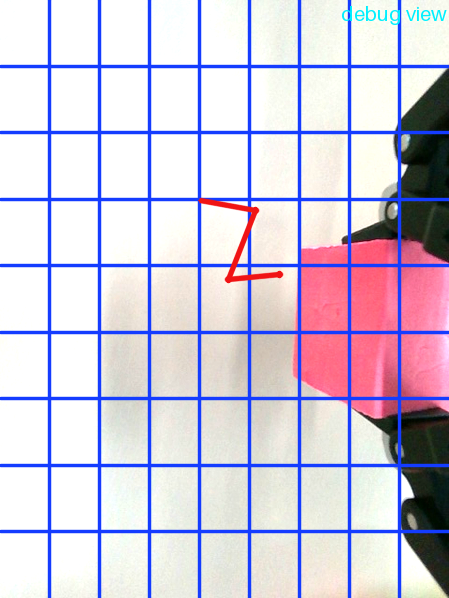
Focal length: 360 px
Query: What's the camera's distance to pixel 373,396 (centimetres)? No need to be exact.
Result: The camera is 11cm from pixel 373,396.
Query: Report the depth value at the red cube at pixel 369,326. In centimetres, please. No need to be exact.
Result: Somewhere near 12cm.
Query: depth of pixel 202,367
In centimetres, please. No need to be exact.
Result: Around 25cm.
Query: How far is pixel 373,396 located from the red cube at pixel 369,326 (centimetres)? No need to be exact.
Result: approx 2cm
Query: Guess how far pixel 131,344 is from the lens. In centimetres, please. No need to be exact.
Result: Close to 24cm.
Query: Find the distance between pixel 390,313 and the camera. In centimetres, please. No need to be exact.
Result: That's 11cm.
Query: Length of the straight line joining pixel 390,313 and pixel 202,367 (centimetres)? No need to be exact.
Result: Just about 17cm.
